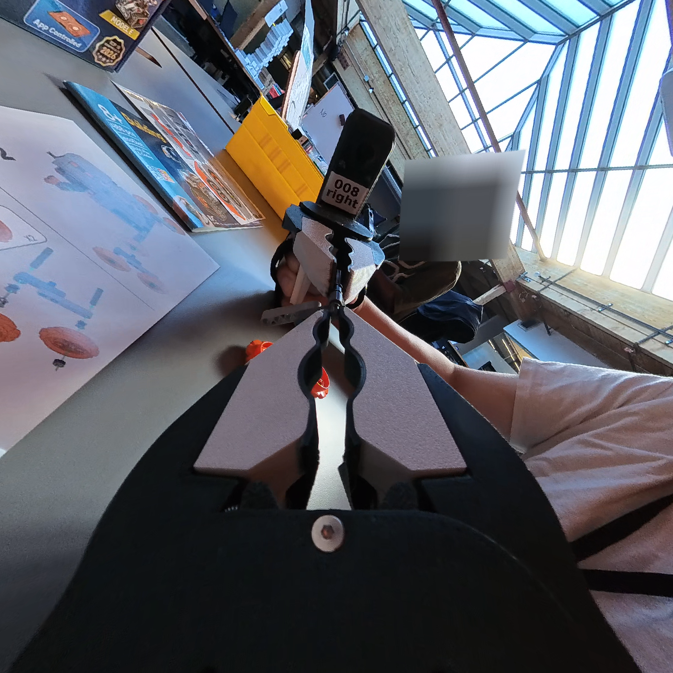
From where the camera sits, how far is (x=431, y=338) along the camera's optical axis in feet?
4.606

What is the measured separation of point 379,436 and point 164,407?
0.344 feet

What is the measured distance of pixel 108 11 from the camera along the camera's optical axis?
226mm

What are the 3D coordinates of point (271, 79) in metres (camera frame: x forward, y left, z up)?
(4.068, 0.937, 3.699)

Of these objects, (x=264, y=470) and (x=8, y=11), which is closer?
(x=264, y=470)

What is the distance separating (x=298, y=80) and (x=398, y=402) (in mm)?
1435

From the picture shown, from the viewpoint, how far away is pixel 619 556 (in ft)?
0.784

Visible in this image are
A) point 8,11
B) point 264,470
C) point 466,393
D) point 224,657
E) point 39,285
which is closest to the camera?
point 224,657

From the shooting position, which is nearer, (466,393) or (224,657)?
(224,657)

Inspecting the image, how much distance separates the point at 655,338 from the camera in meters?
4.174

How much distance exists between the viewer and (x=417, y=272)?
3.961ft

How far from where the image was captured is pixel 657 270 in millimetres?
4486

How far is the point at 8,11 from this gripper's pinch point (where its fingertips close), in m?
0.295

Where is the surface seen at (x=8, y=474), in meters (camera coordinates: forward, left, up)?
(0.078, 0.090, -0.038)

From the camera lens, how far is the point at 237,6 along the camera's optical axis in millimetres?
4662

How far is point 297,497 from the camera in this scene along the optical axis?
0.159 metres

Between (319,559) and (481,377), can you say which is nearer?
(319,559)

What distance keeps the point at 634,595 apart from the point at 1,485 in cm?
38.6

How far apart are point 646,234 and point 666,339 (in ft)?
5.657

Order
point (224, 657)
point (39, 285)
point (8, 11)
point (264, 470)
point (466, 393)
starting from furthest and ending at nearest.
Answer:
point (466, 393) → point (8, 11) → point (39, 285) → point (264, 470) → point (224, 657)

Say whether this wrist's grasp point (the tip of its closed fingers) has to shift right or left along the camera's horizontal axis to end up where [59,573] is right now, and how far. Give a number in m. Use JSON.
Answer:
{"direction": "left", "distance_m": 0.073}

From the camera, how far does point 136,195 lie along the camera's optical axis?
19.8cm

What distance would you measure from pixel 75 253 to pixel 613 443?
1.557 ft

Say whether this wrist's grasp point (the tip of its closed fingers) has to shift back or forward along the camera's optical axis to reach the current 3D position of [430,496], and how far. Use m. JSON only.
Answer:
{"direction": "back", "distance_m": 0.093}

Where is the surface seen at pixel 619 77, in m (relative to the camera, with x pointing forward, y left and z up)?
(4.255, -4.260, 3.906)

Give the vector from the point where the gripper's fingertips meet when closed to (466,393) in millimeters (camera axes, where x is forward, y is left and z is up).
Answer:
(260, -191, -98)

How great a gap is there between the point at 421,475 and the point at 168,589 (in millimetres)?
50
